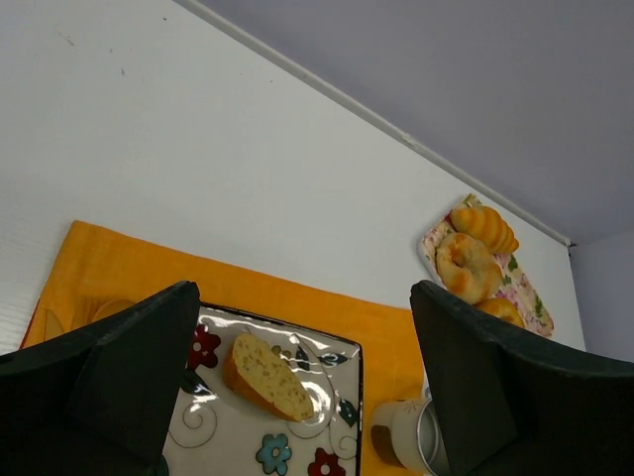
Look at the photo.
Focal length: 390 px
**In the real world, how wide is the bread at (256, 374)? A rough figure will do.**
5 centimeters.

